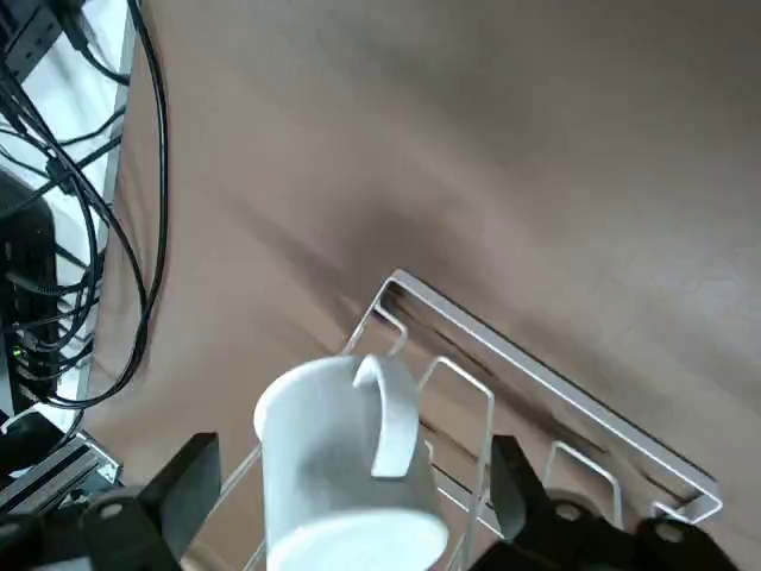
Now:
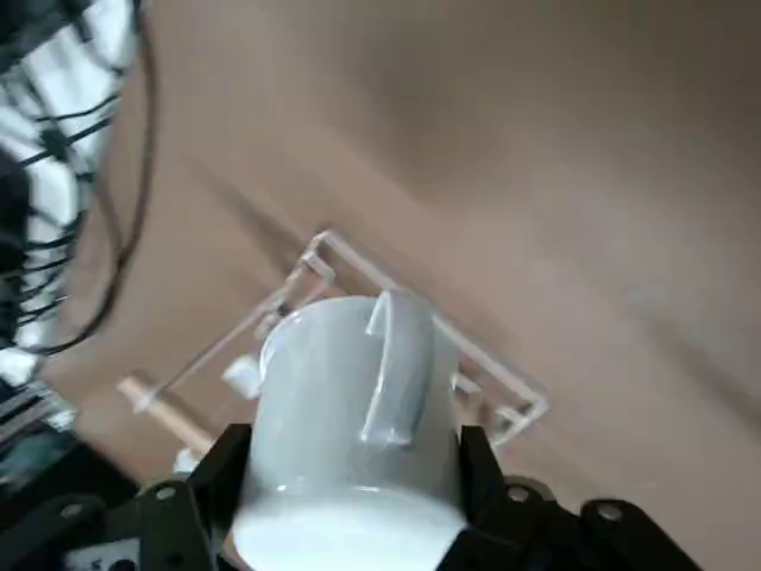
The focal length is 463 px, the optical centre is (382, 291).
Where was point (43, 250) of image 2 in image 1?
[70, 293]
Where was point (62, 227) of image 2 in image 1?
[86, 267]
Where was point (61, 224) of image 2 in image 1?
[84, 263]
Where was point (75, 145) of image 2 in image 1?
[85, 172]
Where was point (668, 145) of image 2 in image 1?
out of view
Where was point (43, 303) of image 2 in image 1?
[75, 351]
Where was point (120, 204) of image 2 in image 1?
[140, 236]
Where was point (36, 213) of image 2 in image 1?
[59, 251]
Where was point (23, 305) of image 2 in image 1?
[56, 352]
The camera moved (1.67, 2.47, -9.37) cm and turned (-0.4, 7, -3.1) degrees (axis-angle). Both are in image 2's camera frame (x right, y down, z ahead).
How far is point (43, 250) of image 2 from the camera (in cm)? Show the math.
In image 1: (70, 293)
Lens distortion: small
With the camera's turn undone = (70, 293) rotated by (0.4, -7, 3.1) degrees = (-20, 270)
Shift in x = -20 − 43 = -63 px
Pixels from centre = -20 − 382 = -402 px
Depth = (focal length × move right − pixels from centre × move ahead) / shift = (463 × 1.67 − (-402) × (-9.37)) / (-63) = (773.21 − 3766.74) / (-63) = -2993.53 / (-63) = 47.5 cm
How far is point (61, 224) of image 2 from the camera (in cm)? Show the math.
In image 1: (84, 263)
Lens distortion: small
With the camera's turn undone = (84, 263) rotated by (0.4, -7, 3.1) degrees = (-1, 238)
Shift in x = -1 − 61 = -62 px
Pixels from centre = -1 − 382 = -383 px
Depth = (focal length × move right − pixels from centre × move ahead) / shift = (463 × 1.67 − (-383) × (-9.37)) / (-62) = (773.21 − 3588.71) / (-62) = -2815.5 / (-62) = 45.4 cm
